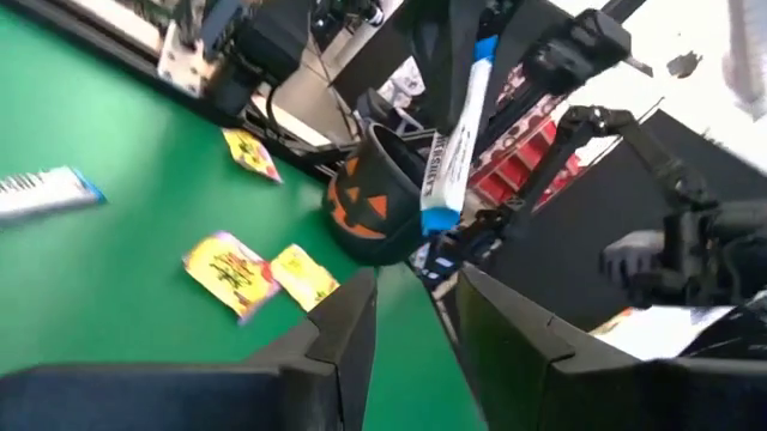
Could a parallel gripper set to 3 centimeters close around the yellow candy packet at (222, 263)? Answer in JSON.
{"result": false}
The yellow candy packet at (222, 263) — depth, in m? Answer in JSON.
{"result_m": 0.337}
